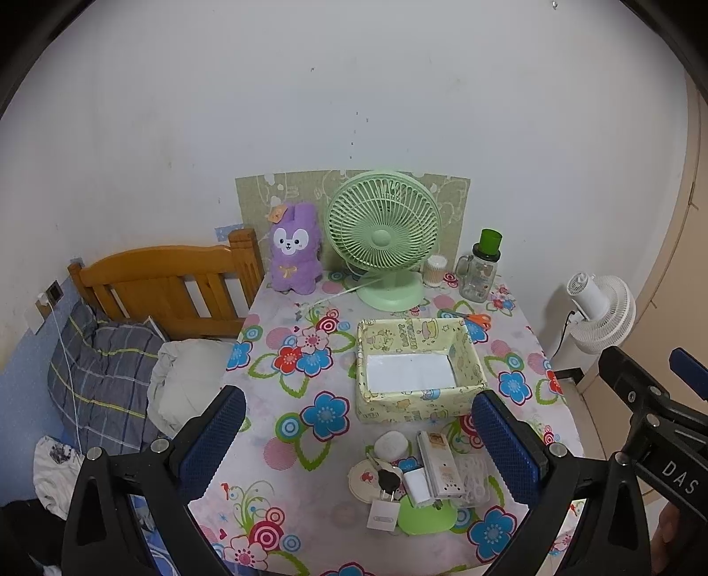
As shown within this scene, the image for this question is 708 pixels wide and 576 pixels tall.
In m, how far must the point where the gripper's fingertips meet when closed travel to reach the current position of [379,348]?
0.383

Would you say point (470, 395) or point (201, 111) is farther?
point (201, 111)

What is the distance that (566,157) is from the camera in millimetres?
500

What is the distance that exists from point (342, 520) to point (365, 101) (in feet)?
2.551

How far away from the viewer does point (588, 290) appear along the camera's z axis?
60.3 centimetres

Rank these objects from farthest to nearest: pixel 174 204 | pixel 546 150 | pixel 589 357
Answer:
pixel 589 357 > pixel 174 204 > pixel 546 150

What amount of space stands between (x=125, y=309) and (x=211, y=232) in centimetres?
58.5

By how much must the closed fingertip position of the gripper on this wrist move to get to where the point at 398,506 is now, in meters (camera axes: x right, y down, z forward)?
(0.057, 0.231, 0.165)

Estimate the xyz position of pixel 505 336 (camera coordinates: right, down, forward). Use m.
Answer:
(0.346, 0.062, 0.569)

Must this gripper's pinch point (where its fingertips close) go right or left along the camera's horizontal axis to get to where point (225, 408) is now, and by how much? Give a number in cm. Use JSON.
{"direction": "left", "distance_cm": 5.0}

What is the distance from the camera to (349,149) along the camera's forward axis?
550 mm

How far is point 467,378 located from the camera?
1.400ft

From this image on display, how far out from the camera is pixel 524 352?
1.744 ft

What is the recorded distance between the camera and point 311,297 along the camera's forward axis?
2.212 ft

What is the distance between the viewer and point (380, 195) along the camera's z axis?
42.2 centimetres

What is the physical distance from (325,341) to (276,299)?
0.642 ft

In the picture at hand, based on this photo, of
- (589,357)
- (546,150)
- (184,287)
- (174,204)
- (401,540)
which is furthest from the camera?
(589,357)

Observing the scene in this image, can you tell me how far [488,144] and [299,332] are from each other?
641mm

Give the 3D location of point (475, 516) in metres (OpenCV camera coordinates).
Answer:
(0.178, 0.311, 0.292)

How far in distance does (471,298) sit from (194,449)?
691 millimetres

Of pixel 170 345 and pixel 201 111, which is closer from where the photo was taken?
pixel 201 111

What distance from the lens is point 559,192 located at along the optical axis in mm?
575

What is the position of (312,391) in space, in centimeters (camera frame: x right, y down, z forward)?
(-8.1, 14.7, 47.6)

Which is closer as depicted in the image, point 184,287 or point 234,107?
point 234,107

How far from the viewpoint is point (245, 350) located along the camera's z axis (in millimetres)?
543

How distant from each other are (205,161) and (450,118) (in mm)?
607

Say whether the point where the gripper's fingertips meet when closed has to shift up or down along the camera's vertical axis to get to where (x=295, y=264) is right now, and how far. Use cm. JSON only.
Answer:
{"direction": "up", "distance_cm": 14.4}
